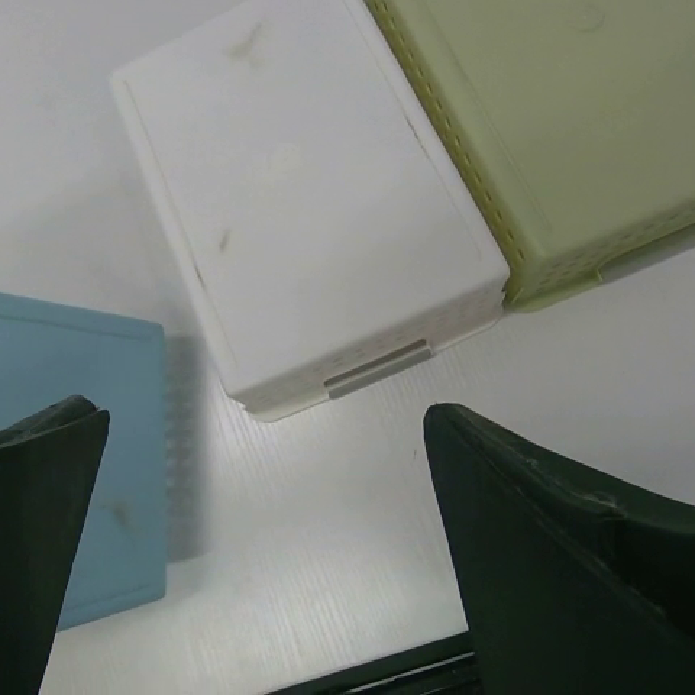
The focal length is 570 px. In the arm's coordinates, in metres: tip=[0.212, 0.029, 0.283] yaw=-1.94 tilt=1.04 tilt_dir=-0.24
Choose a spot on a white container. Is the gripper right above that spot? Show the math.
White container: pixel (338, 254)
Spot straight below the gripper: (345, 426)
Offset right in the image: about 0.003 m
Offset up in the image: about 0.108 m
Image right, in the arm's axes = (cos(yaw), sin(yaw)) = (cos(-1.94), sin(-1.94)) = (-0.361, -0.933)
Image up, in the arm's axes = (-sin(yaw), cos(yaw)) = (0.933, -0.361)
Move = offset right * image right + offset up * image up = 0.003 * (-0.361, -0.933) + 0.108 * (0.933, -0.361) = (0.100, -0.042) m
New position = tip + move = (0.212, 0.029) + (0.100, -0.042) = (0.312, -0.013) m
Distance to move = sqrt(0.100^2 + (-0.042)^2) = 0.108 m
Lined up (within 0.02 m)? 0.108 >= 0.02, so no
